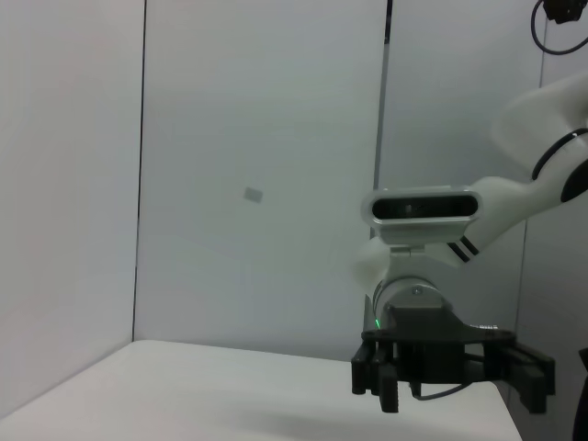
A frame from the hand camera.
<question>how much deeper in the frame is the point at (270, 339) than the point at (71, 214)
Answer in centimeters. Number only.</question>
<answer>21.7</answer>
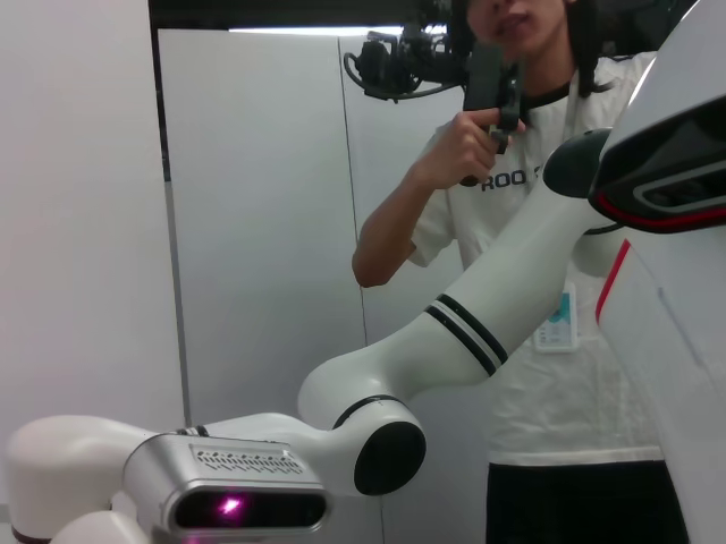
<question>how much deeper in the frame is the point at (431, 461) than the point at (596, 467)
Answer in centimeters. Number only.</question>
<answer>48.9</answer>
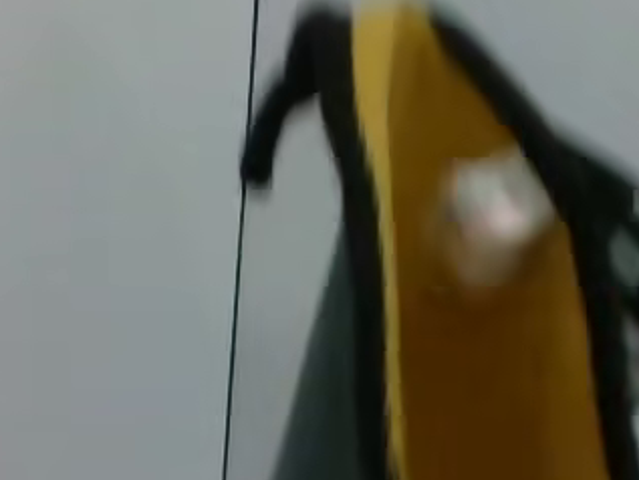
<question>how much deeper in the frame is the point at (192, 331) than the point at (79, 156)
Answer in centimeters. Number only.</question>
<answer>16.3</answer>
